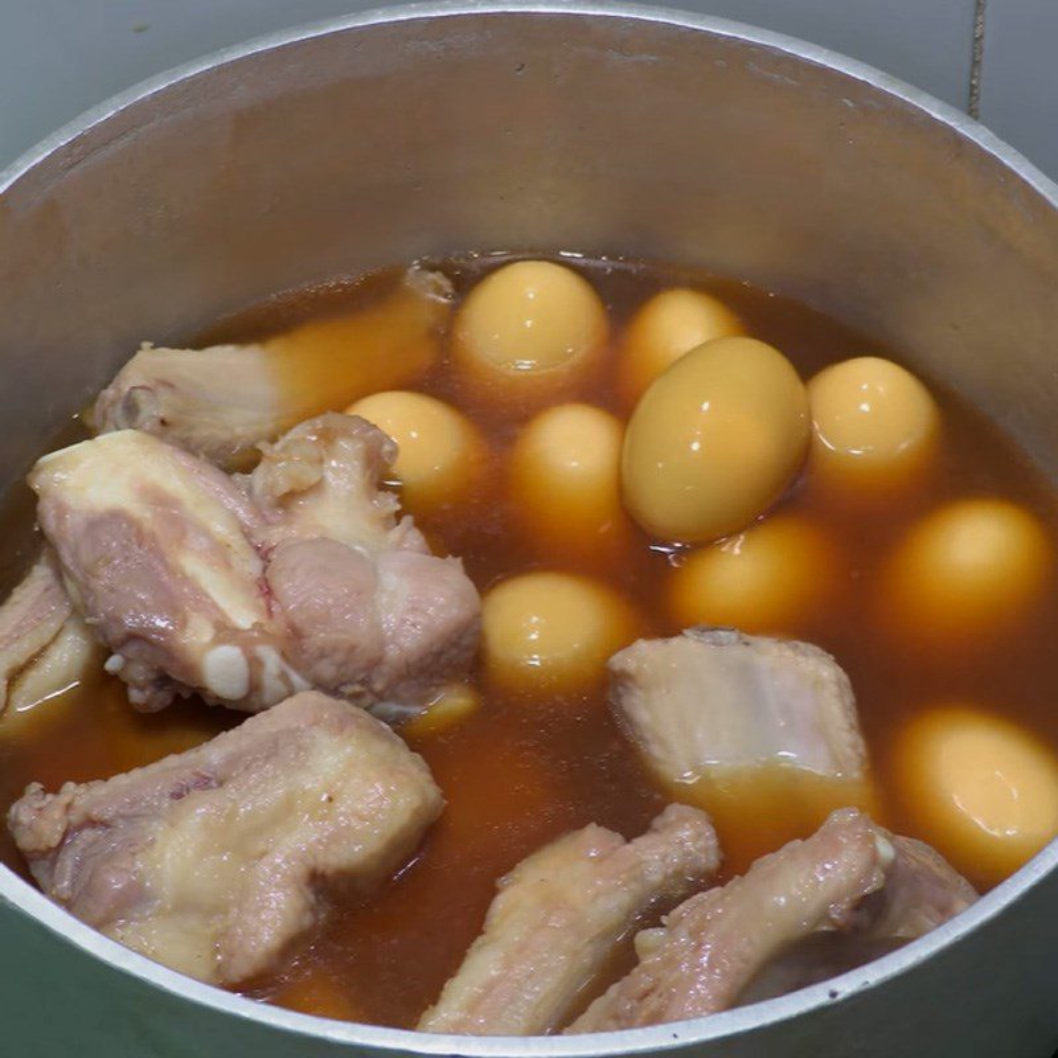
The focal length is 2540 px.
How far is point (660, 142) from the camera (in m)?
0.666
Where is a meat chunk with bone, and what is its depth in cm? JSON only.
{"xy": [255, 569], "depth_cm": 57.4}
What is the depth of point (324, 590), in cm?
56.5
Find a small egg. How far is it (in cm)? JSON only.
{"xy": [714, 441], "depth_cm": 60.5}
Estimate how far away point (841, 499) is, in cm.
62.4
